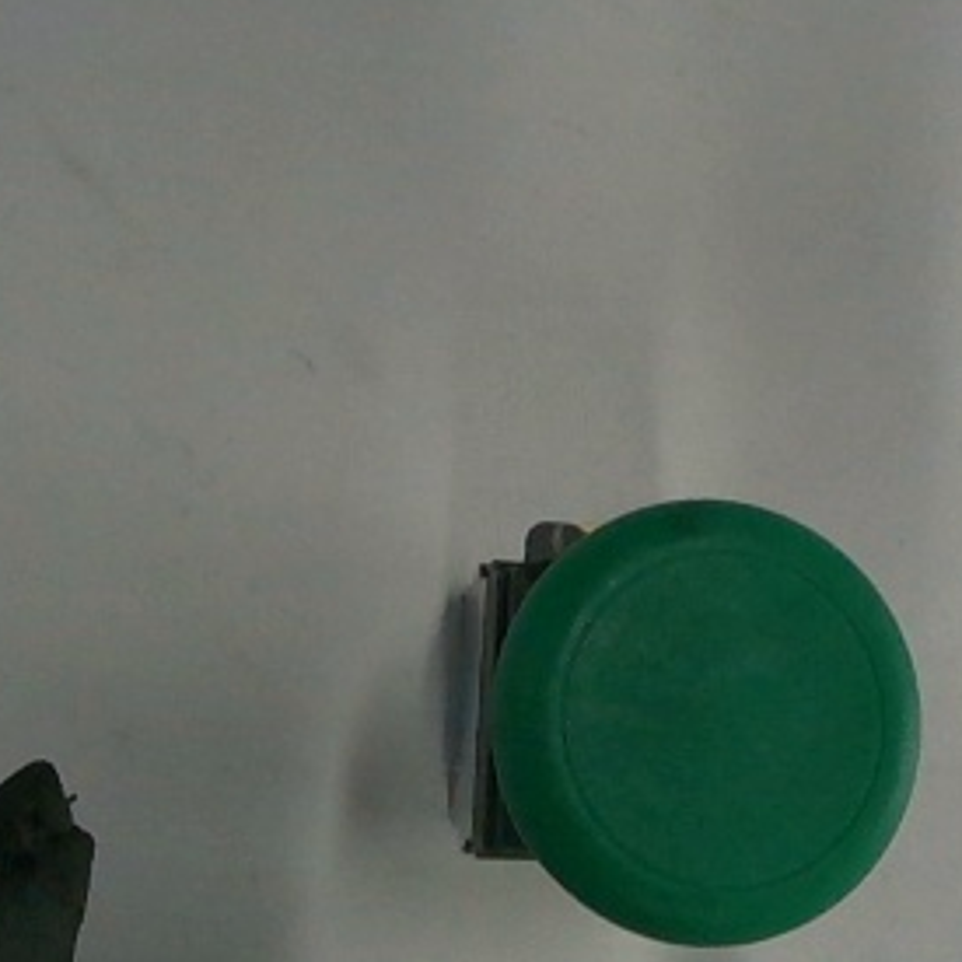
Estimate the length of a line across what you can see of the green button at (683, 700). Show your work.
True span ≈ 3.6 cm
Opposite edges: (683, 501), (683, 946)
Apparent span = 946 - 501 = 445 px
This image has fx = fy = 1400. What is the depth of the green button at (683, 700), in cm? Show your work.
Distance = focal length · true span / apparent span = 1400 · 3.6 / 445 = 11.3 cm
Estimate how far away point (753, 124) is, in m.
0.206
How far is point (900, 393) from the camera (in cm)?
20.3
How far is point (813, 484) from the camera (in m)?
0.198
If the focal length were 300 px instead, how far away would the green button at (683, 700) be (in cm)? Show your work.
Distance = focal length · true span / apparent span = 300 · 3.6 / 445 = 2.4 cm
